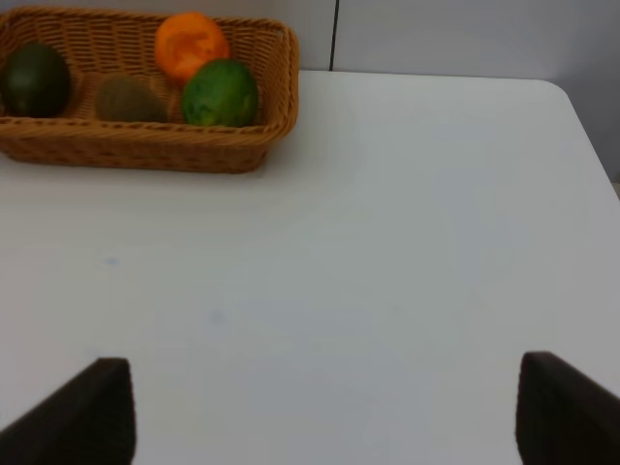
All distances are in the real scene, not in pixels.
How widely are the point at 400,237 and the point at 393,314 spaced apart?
0.08m

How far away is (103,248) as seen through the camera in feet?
1.56

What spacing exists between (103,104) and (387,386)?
0.34 metres

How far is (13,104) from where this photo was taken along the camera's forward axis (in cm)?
53.7

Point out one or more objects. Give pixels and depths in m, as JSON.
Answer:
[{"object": "tan basket", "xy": [145, 155], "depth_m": 0.514}]

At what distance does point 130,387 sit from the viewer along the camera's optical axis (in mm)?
114

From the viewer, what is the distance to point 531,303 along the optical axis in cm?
46.4

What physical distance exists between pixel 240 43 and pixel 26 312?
1.153 feet

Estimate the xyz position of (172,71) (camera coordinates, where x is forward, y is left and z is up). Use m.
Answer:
(0.573, 0.135, 0.157)

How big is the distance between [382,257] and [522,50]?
0.32 metres

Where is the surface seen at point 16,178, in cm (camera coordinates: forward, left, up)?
(52.3, 26.0, 4.9)

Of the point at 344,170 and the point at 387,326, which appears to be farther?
the point at 344,170

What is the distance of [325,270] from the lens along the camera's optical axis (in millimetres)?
475

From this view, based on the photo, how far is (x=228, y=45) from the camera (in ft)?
1.95

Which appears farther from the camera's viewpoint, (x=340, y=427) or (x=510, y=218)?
(x=510, y=218)

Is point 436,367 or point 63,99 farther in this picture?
point 63,99

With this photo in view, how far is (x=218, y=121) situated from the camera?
20.30 inches

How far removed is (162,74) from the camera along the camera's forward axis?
0.63 meters
